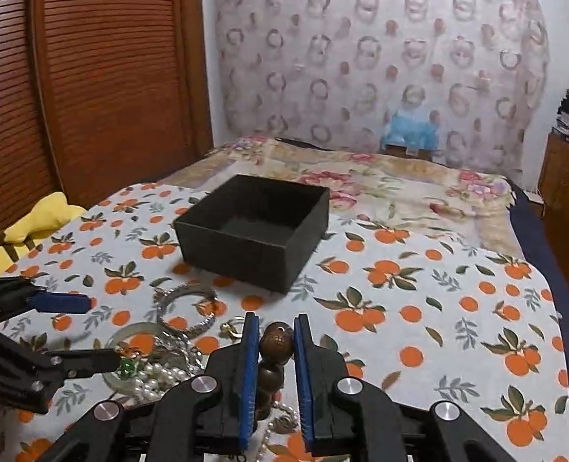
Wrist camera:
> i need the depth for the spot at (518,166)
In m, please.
It's about 1.669 m away.
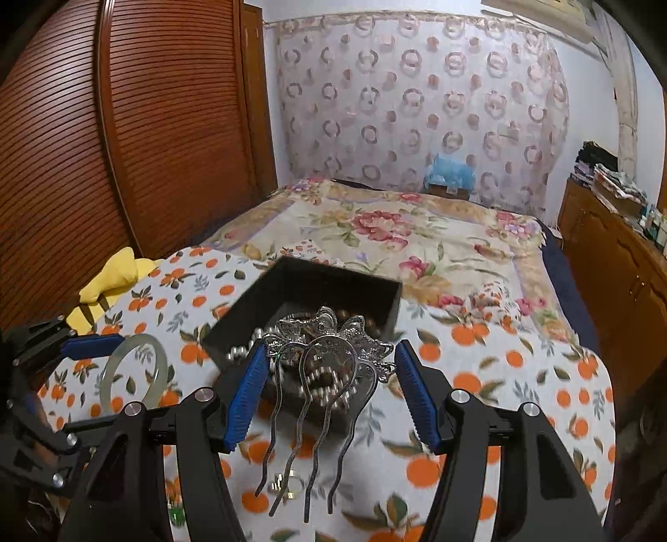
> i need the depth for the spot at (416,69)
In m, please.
It's about 1.293 m away.
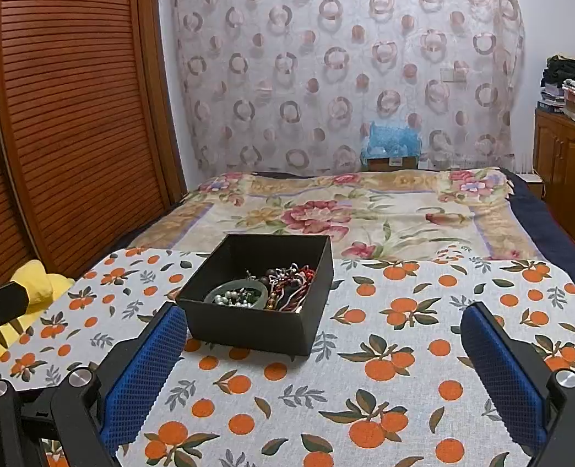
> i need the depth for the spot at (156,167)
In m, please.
It's about 1.407 m away.
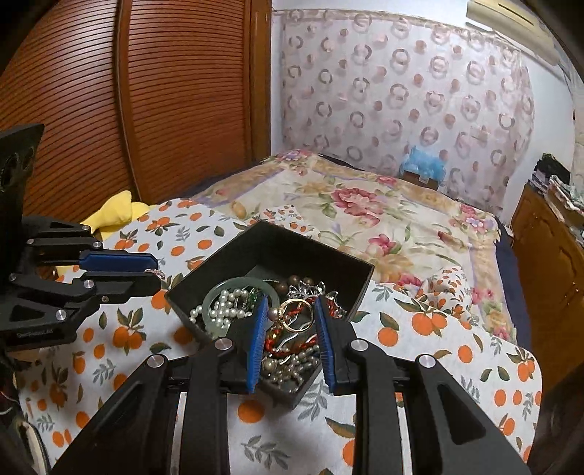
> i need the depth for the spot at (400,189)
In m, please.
It's about 1.086 m away.
